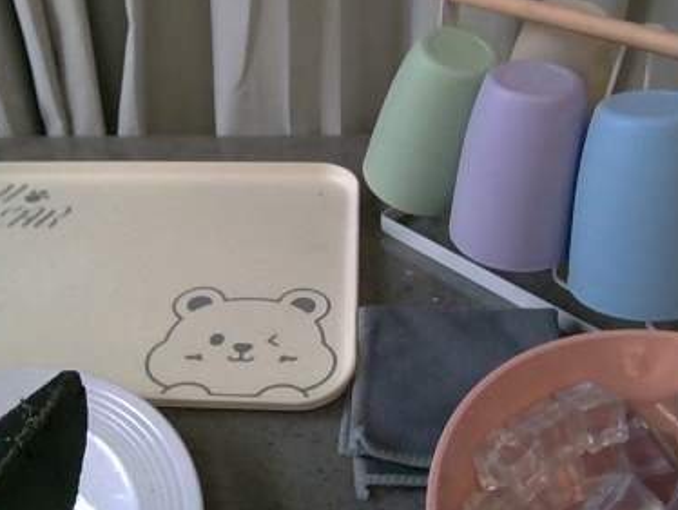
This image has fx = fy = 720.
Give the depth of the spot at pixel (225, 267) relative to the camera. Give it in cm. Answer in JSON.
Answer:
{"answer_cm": 51.4}
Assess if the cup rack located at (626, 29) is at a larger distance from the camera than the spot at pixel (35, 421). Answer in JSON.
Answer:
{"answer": true}
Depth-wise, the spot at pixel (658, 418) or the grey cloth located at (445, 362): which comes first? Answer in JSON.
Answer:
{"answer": "spot at pixel (658, 418)"}
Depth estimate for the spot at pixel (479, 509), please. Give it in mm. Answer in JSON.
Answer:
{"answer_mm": 276}
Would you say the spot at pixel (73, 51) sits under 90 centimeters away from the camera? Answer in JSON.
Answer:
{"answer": true}
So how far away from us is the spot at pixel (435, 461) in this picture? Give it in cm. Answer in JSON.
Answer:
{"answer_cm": 26.0}
